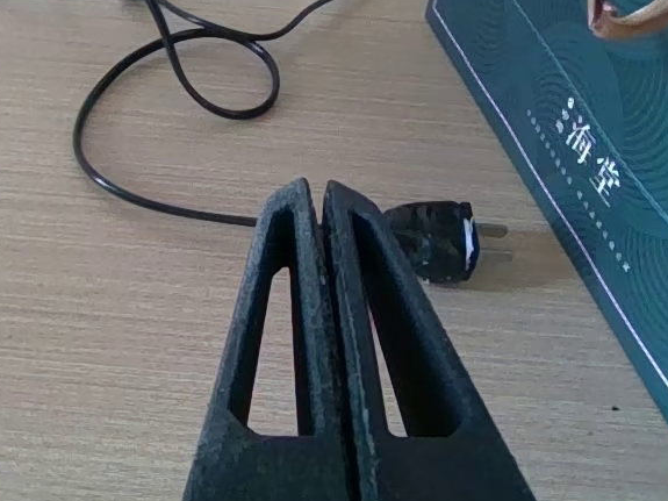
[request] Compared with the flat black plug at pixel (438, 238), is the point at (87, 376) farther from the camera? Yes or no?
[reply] no
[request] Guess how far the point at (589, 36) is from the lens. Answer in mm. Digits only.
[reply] 271
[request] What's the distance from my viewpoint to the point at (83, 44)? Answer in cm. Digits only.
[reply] 35.4
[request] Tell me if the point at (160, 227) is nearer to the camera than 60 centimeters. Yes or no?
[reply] yes
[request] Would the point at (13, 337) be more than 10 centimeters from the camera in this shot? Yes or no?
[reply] yes
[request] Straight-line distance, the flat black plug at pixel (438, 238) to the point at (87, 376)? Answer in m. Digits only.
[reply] 0.132
